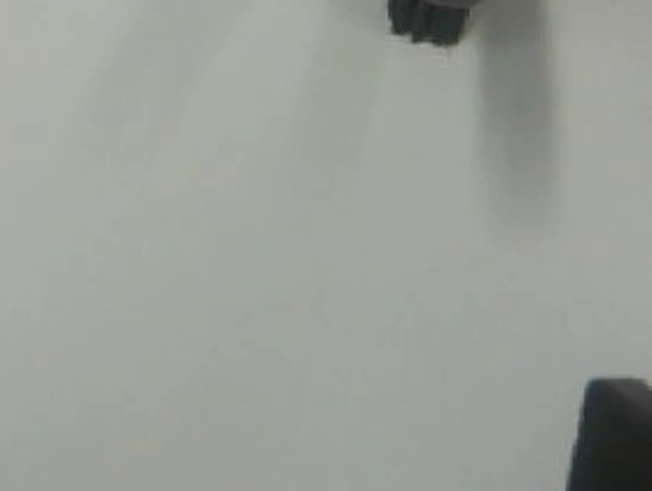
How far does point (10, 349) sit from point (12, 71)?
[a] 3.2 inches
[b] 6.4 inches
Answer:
[b] 6.4 inches
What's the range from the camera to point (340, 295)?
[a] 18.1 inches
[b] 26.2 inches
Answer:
[a] 18.1 inches
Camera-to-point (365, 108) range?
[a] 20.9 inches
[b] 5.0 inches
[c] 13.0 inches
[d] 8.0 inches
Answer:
[a] 20.9 inches
